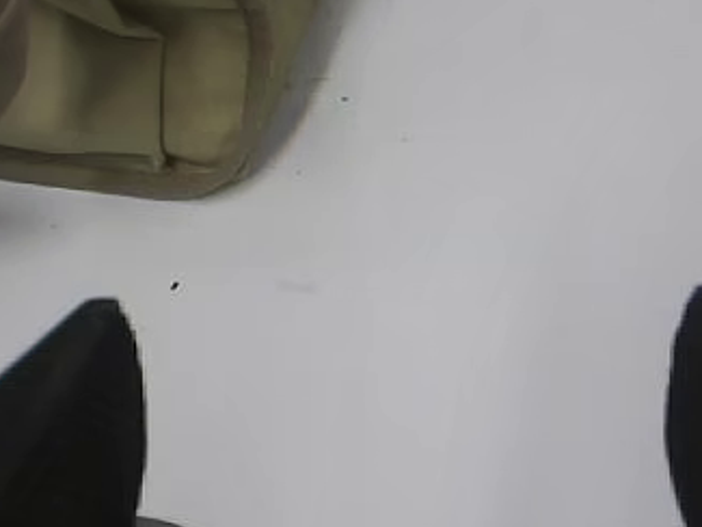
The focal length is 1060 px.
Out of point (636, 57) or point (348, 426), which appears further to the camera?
point (636, 57)

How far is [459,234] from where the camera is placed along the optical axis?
37.4 cm

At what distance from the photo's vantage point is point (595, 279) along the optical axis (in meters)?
0.36

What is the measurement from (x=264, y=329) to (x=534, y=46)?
15.4 centimetres

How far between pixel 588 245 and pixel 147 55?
166mm

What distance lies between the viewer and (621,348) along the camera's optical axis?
0.35 meters

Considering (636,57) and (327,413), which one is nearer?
(327,413)

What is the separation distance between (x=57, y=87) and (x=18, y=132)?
0.03 meters

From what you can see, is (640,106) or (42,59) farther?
(640,106)

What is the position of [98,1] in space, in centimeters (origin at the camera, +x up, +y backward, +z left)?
(8.2, -33.2, 7.9)

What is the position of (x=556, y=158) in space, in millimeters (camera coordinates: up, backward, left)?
(38, -385, -76)

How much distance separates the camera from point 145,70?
1.201 ft

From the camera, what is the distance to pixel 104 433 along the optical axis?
11.1cm

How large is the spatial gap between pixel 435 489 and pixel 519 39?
0.18 meters

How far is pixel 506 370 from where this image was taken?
349 mm

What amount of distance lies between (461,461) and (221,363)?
86mm

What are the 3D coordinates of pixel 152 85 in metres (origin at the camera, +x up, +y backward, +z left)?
(0.062, -0.368, 0.069)

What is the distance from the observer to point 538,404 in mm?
342

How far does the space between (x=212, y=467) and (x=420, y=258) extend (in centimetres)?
9.7

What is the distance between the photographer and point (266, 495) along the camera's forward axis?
33.9 centimetres

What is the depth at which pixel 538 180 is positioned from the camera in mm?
381
